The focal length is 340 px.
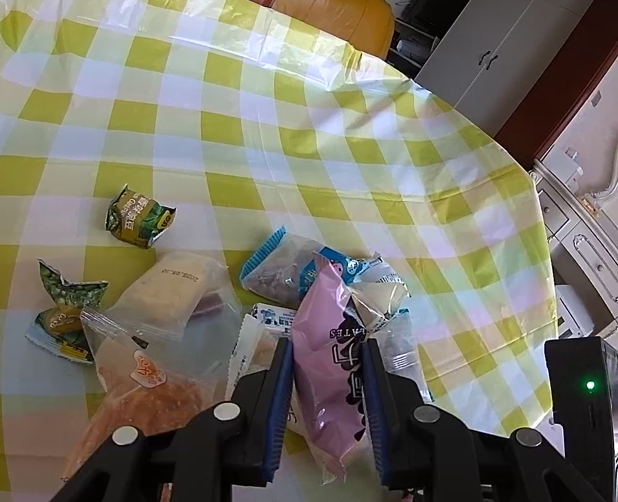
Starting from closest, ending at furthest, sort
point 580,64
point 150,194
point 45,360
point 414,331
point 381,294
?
point 45,360, point 381,294, point 150,194, point 414,331, point 580,64

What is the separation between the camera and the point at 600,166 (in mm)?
1300

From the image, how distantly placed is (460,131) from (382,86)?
0.546ft

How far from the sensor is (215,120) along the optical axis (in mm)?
392

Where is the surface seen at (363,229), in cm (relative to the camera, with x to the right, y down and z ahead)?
(6.4, -2.6, 39.9)

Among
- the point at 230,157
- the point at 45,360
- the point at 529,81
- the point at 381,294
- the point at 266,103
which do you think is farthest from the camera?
the point at 529,81

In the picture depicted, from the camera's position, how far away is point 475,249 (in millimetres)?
460

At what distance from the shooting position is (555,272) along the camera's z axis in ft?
4.95

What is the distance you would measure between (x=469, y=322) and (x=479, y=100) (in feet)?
6.37

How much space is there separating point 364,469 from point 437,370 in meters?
0.14

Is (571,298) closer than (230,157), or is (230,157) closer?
(230,157)

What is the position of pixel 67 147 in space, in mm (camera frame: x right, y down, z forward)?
(-241, -105, 260)

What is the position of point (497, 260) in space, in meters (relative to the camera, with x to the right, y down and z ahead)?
(0.281, 0.012, 0.447)

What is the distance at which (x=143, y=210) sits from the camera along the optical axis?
0.23 metres

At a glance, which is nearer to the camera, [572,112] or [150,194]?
[150,194]

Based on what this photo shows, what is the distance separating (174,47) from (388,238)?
0.39 meters

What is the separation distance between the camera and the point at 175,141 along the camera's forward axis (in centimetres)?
34.3

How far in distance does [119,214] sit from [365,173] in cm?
34.8

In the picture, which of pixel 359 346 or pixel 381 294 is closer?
pixel 359 346

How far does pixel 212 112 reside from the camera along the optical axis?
39.6cm

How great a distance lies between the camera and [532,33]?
1392 millimetres

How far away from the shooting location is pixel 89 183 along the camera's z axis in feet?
0.82

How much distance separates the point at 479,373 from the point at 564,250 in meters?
1.47
